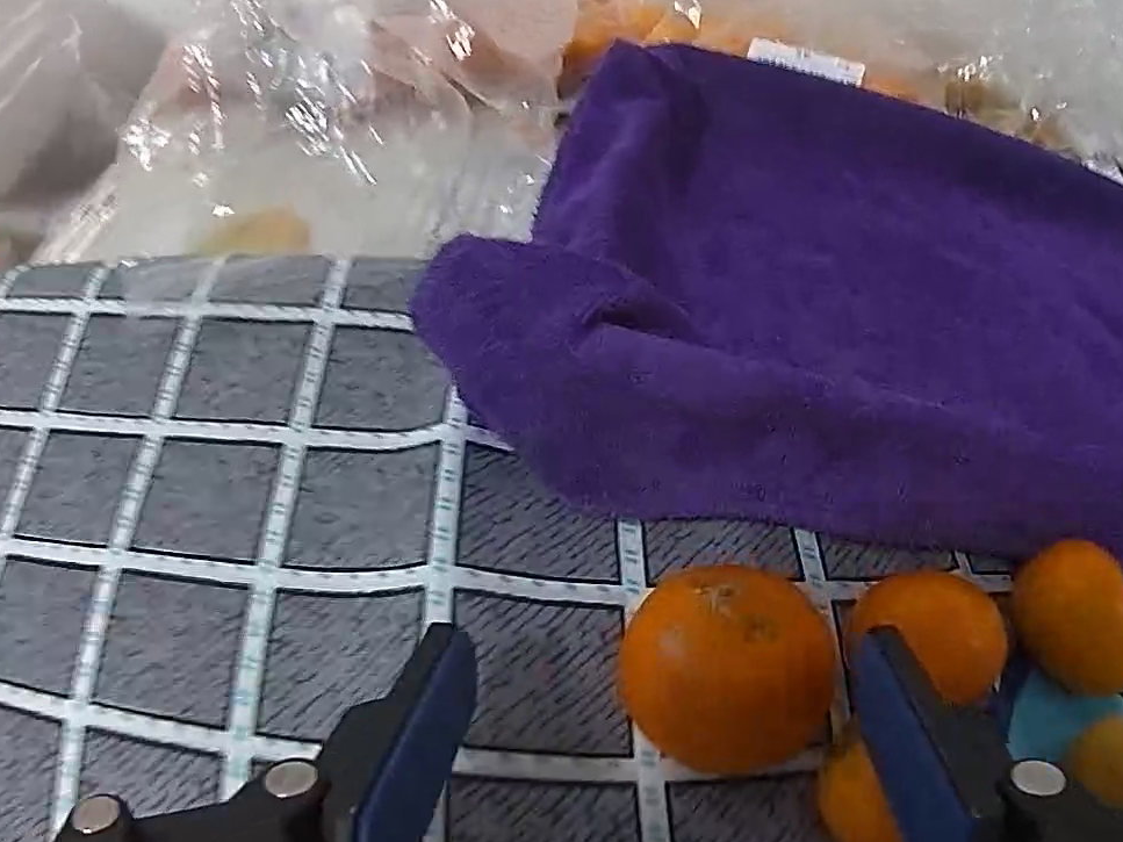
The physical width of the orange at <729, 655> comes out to 4.0 cm.
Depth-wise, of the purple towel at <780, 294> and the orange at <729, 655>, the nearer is the orange.
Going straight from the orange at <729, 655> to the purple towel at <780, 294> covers 13.3 cm.
